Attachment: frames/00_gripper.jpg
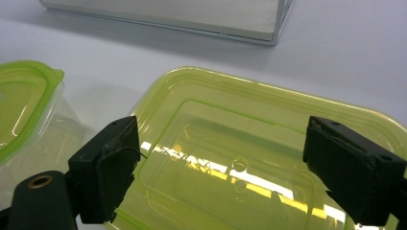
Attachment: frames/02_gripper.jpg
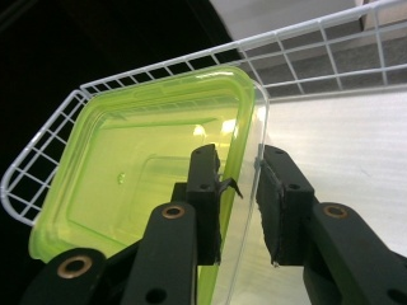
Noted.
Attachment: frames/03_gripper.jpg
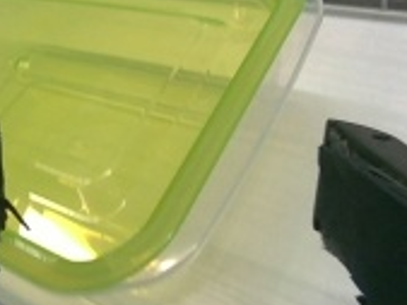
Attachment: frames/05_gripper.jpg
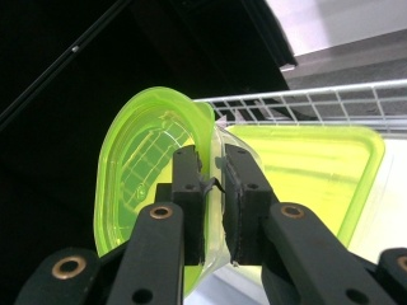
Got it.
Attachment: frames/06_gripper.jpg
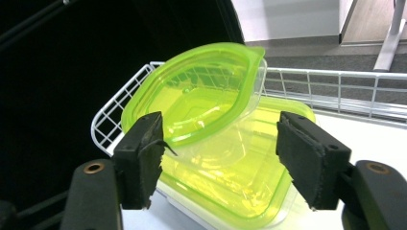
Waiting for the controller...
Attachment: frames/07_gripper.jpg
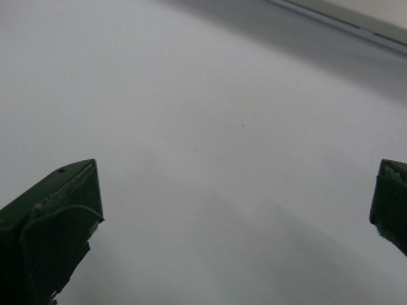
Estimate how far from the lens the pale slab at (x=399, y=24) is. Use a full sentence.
The depth at the pale slab at (x=399, y=24) is 17.0 cm.
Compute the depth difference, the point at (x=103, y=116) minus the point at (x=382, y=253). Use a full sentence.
Relative to the point at (x=382, y=253), the point at (x=103, y=116) is further back by 5.3 cm.
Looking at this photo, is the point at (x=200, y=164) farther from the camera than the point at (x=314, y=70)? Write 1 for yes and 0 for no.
0
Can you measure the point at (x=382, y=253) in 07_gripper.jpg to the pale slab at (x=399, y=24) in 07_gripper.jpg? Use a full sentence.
The Euclidean distance from the point at (x=382, y=253) in 07_gripper.jpg to the pale slab at (x=399, y=24) in 07_gripper.jpg measures 14.2 cm.
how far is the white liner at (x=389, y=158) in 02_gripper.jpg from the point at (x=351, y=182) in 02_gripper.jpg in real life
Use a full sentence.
The direct distance between the point at (x=351, y=182) in 02_gripper.jpg and the white liner at (x=389, y=158) in 02_gripper.jpg works out to 2.1 cm.
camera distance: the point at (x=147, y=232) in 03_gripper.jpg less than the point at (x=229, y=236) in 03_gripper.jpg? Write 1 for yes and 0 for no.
1
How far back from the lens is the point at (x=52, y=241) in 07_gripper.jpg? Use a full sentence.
Seen from the camera, the point at (x=52, y=241) in 07_gripper.jpg lies at a depth of 6.5 cm.
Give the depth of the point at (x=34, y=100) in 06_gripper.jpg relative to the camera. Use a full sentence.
From the lens, the point at (x=34, y=100) in 06_gripper.jpg is about 98.5 cm away.
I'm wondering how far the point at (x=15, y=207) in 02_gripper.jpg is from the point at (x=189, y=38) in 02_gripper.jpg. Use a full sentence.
A straight line from the point at (x=189, y=38) in 02_gripper.jpg to the point at (x=15, y=207) in 02_gripper.jpg would be 107.4 cm long.
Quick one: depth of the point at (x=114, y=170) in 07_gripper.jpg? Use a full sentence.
The depth at the point at (x=114, y=170) in 07_gripper.jpg is 15.4 cm.
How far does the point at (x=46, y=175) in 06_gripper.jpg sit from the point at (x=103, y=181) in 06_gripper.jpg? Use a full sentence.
The estimated distance from the point at (x=46, y=175) in 06_gripper.jpg to the point at (x=103, y=181) in 06_gripper.jpg is 135.4 cm.
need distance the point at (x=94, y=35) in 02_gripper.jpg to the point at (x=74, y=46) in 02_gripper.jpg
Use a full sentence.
The segment joining the point at (x=94, y=35) in 02_gripper.jpg and the point at (x=74, y=46) in 02_gripper.jpg has a length of 11.4 cm.
